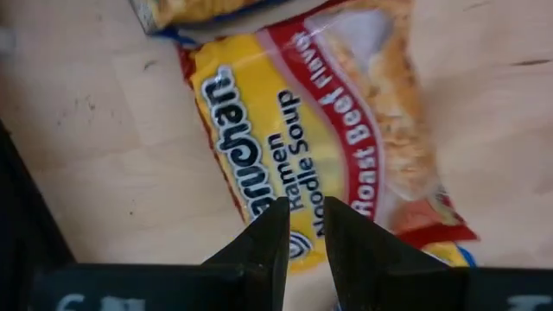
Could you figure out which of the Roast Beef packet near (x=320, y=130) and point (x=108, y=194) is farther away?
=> point (x=108, y=194)
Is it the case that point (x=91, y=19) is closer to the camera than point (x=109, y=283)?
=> no
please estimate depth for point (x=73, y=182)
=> roughly 15.3 cm
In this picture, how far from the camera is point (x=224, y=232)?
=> roughly 17.6 cm
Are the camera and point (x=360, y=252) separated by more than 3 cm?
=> yes
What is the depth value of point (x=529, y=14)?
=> roughly 15.8 cm
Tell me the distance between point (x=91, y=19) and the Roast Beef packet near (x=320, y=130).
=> roughly 12.0 cm
